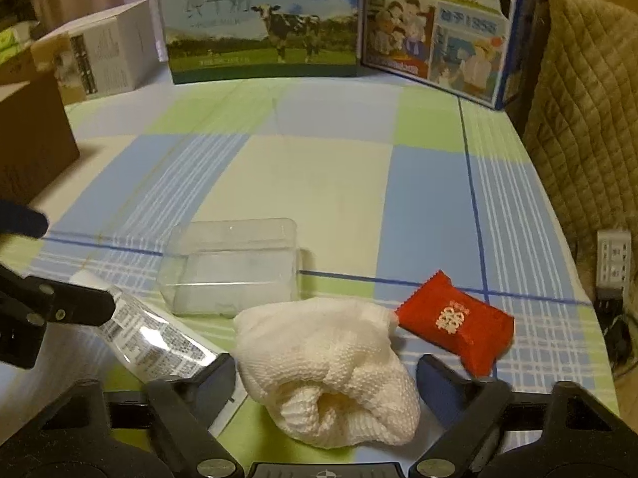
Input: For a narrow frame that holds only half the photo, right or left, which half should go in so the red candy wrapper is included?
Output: Right
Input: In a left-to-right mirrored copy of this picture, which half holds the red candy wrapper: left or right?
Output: Left
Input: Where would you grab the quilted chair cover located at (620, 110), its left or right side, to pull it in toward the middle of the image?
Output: Left
